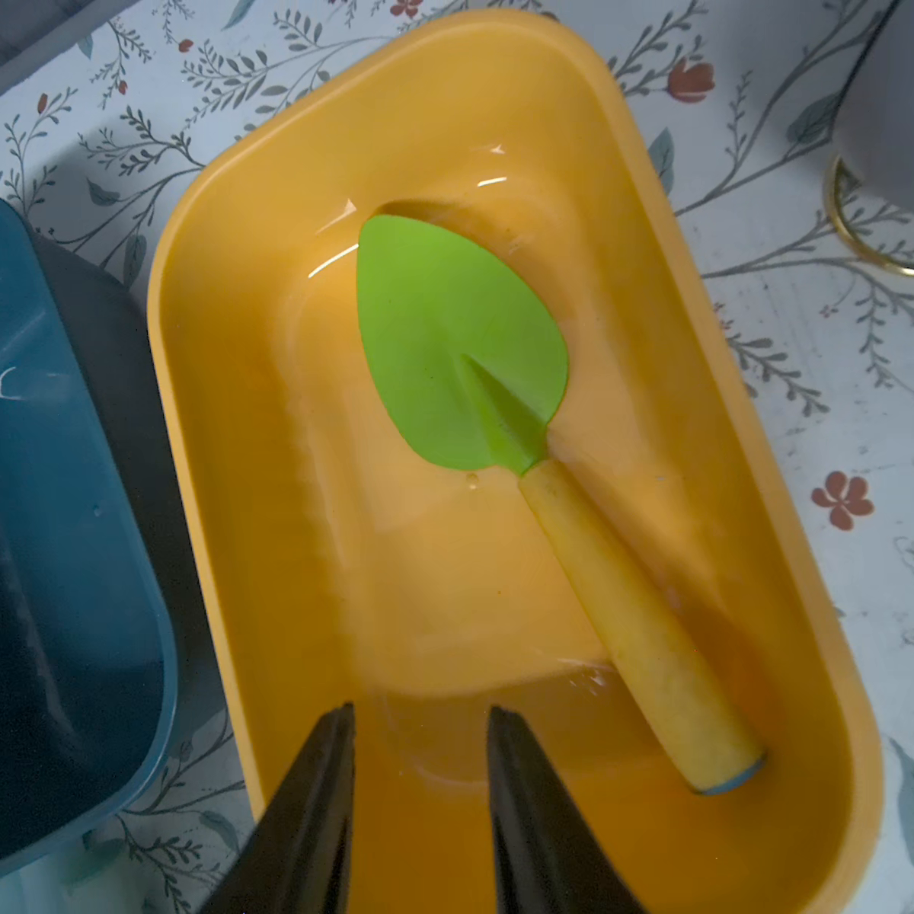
Q1. Is the green shovel to the gripper's left or to its right?
A1. Right

Q2. Is the wooden handle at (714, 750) to the gripper's left or to its right?
A2. Right

Q3. Along the line the hand is pointing, how far ahead of the fingertips does the wooden handle lie?
A3. About 0.028m

Q4. From the tips of the fingers, how far forward along the approach axis is the green shovel?
A4. About 0.133m

